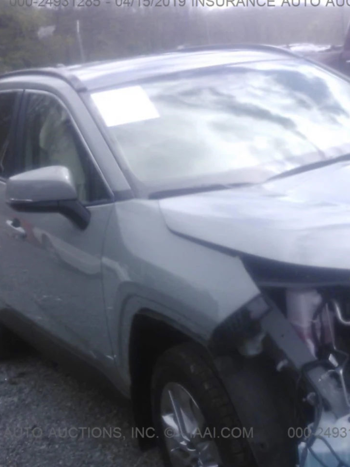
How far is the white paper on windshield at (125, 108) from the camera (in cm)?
330.5
